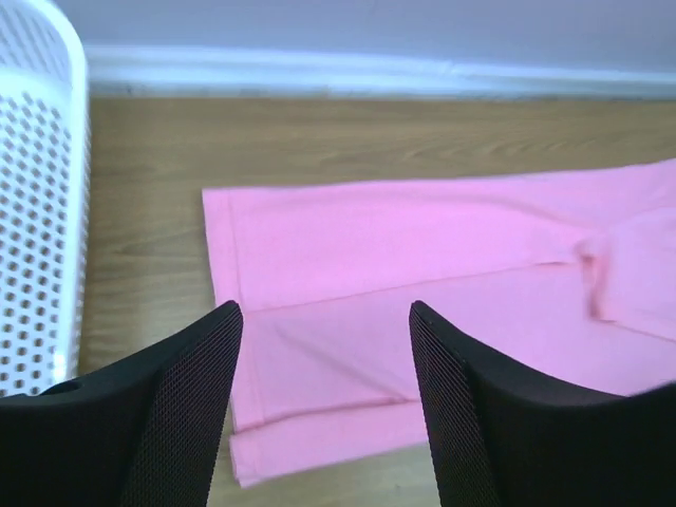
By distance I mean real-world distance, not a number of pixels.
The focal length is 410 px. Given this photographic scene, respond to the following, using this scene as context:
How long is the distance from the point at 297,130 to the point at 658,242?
442 mm

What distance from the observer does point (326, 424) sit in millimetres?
361

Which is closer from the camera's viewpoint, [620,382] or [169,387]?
[169,387]

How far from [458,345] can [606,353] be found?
0.425 meters

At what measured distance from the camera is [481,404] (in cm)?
8.7

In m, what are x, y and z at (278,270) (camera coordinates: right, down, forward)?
(-0.057, 0.010, 0.378)

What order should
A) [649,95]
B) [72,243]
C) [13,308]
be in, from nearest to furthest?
[72,243] → [13,308] → [649,95]

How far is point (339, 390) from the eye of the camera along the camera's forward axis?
36.9 centimetres

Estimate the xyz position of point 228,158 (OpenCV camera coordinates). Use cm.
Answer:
(-10.6, -9.5, 39.0)

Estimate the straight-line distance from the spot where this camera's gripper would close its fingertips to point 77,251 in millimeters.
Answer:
203

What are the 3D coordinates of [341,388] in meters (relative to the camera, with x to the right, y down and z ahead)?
(0.000, 0.115, 0.370)

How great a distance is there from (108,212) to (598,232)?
51.2 cm

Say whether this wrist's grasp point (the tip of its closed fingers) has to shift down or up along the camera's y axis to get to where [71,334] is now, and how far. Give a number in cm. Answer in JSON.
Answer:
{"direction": "down", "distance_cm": 3.0}

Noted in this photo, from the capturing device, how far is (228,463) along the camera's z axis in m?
0.339

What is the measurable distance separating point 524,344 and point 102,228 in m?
0.413

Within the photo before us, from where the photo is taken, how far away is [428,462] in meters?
0.376

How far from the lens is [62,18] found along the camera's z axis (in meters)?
0.285

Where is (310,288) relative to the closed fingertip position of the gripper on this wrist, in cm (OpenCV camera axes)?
(-2.3, 1.1, 23.1)

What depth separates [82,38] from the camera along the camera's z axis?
370 millimetres

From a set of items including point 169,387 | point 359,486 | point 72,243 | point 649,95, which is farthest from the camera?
point 649,95

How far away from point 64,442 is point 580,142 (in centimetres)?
57.1

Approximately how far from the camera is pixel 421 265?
410 millimetres

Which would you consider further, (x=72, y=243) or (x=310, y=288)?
(x=310, y=288)

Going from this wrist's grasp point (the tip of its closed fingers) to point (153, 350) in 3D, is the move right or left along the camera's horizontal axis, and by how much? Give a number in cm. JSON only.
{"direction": "left", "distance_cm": 4.0}

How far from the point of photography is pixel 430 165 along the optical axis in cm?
43.9

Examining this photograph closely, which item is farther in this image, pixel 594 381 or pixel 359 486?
pixel 594 381

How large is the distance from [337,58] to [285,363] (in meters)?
0.313
